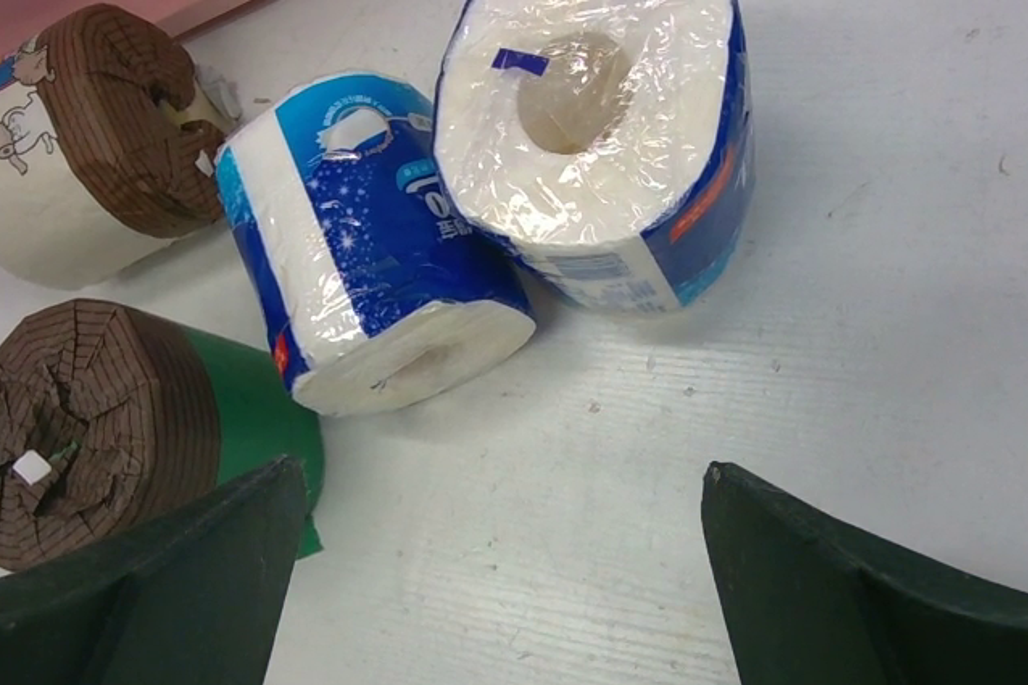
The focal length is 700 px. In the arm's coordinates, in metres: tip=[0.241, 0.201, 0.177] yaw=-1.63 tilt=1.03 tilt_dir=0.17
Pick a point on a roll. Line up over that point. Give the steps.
Roll: at (593, 105)
Spot straight below the gripper: (646, 469)
Error right in the image ≈ 0.005 m (as if seen from straight overhead; perspective puts the point's pixel left of the landing spot)
Error up in the image ≈ 0.115 m
Image right, in the arm's axes = (cos(yaw), sin(yaw)) = (cos(-1.63), sin(-1.63)) = (-0.059, -0.998)
Image up, in the arm's axes = (-sin(yaw), cos(yaw)) = (0.998, -0.059)
Move = error right · image right + error up · image up = 0.005 · (-0.059, -0.998) + 0.115 · (0.998, -0.059) = (0.114, -0.012) m
New position = tip + move = (0.241, 0.201) + (0.114, -0.012) = (0.355, 0.189) m
Length of the move = √(0.114² + (-0.012)²) = 0.115 m
Lined up to begin with (within 0.02 m)? 0.115 ≥ 0.02, so no
